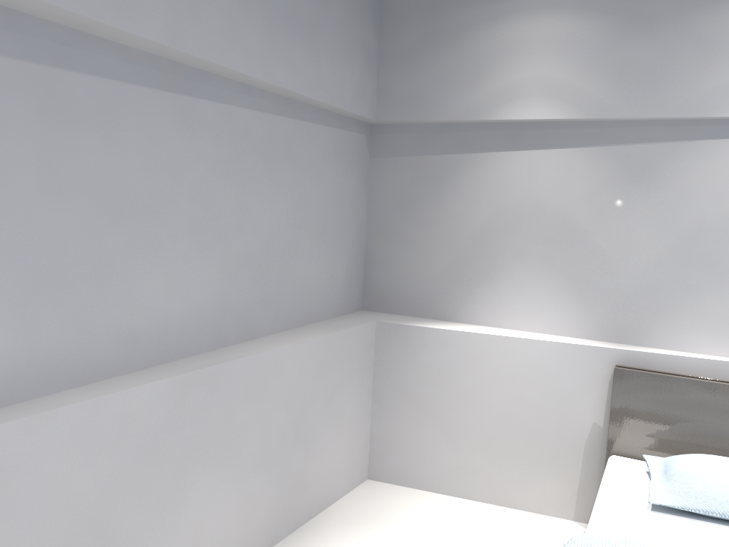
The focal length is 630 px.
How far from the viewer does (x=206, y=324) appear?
2.54 metres

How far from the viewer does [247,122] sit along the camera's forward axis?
2.66 metres

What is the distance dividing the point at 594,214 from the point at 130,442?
7.80ft

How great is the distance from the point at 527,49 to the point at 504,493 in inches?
89.7

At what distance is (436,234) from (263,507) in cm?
171

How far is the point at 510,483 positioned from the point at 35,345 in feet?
7.84

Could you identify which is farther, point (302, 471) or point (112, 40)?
point (302, 471)

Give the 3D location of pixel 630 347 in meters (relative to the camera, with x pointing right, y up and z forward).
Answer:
(1.29, -0.36, 3.07)

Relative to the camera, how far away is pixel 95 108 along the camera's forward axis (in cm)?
197

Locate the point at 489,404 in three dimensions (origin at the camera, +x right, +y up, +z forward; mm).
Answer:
(648, -681, 3274)

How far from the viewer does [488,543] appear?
2922 mm

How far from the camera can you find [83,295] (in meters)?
2.00

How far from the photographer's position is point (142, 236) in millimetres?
2195

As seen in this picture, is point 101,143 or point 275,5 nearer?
point 101,143

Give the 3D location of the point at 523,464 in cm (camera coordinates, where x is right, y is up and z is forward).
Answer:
(82, -98, 324)

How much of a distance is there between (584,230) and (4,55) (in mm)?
2594

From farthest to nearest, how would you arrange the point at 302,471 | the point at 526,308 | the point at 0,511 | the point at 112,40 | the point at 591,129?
the point at 526,308
the point at 591,129
the point at 302,471
the point at 112,40
the point at 0,511

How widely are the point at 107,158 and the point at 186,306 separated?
648 millimetres

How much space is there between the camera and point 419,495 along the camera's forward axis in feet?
11.1

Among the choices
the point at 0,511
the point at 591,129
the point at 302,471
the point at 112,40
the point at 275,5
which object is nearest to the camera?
the point at 0,511

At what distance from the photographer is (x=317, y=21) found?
2.88 meters

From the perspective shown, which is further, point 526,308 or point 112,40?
point 526,308

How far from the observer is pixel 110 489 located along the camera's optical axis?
78.5 inches
